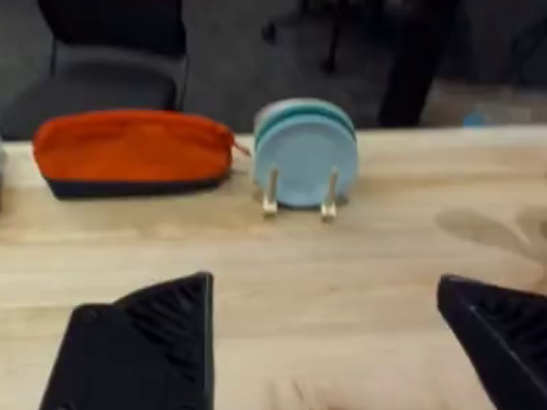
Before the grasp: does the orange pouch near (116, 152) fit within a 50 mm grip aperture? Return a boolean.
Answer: False
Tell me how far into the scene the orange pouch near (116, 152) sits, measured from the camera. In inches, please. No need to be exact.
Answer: Roughly 24 in from the viewpoint.
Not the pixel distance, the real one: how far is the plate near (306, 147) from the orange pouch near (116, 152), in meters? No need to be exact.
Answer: Straight line: 0.22 m.
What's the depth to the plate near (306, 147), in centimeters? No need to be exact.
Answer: Depth: 55 cm.
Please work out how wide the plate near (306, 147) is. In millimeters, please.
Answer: About 112 mm across.
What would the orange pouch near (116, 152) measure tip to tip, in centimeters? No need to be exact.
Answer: around 23 cm
